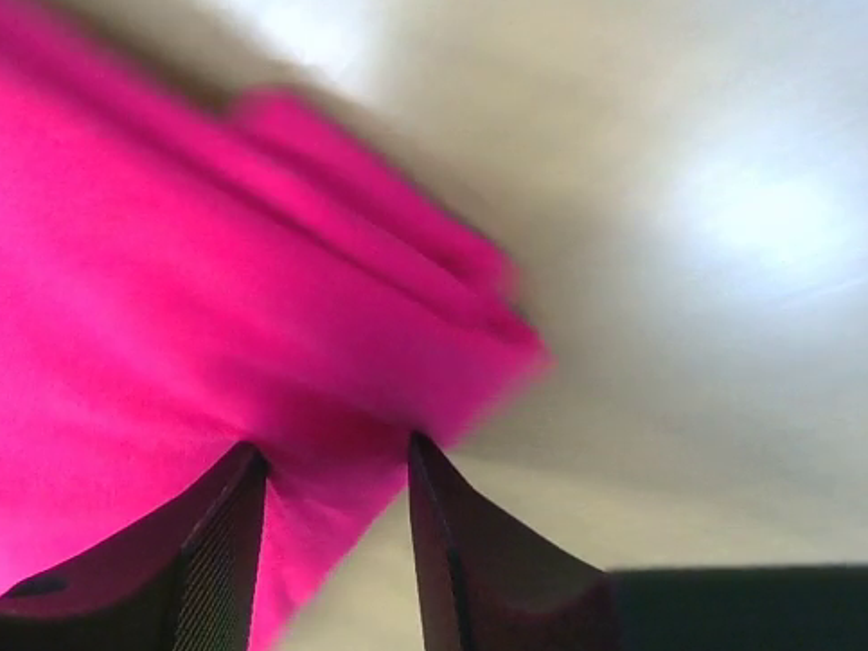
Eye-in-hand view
distance gripper fingertips→the cloth at pixel (x=54, y=283)? (Unit: cm) No need to be exact. Answer in a sentence.
Distance from the claw tips to the cloth at pixel (x=54, y=283) is estimated at 6 cm.
